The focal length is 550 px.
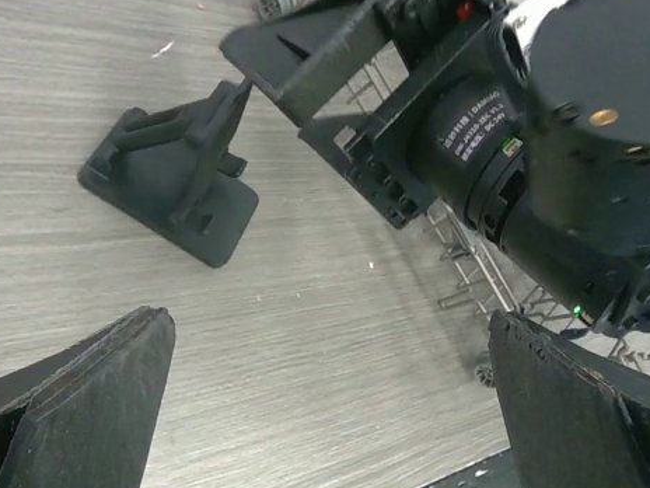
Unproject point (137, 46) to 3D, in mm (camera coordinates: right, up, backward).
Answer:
(-138, 146, -412)

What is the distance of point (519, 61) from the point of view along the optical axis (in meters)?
0.221

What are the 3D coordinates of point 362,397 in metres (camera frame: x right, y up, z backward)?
(0.030, -0.123, -0.439)

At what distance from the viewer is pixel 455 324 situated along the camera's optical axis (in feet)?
1.693

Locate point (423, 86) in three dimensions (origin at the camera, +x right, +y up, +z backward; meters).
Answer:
(0.038, 0.061, -0.213)

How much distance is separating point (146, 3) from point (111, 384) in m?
0.391

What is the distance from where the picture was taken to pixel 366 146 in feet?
0.733

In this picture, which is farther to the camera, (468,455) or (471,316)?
(471,316)

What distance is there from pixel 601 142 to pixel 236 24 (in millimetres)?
407

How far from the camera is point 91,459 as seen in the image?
0.331 feet

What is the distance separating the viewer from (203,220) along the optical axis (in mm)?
395

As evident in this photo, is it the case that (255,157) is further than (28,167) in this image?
Yes

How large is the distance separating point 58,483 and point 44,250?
28.6cm

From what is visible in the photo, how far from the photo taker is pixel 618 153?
12.0 cm

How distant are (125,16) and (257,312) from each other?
24.0 centimetres

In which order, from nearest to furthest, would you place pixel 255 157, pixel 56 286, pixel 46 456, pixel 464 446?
1. pixel 46 456
2. pixel 56 286
3. pixel 255 157
4. pixel 464 446

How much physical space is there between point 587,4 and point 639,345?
67.8 cm

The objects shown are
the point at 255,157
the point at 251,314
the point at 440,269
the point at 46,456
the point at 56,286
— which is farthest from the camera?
the point at 440,269

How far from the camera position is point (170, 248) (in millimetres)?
386

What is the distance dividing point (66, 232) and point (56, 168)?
4.2cm

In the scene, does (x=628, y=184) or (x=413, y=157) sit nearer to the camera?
(x=628, y=184)

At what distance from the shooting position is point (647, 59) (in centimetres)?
12.0

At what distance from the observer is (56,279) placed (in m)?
0.341
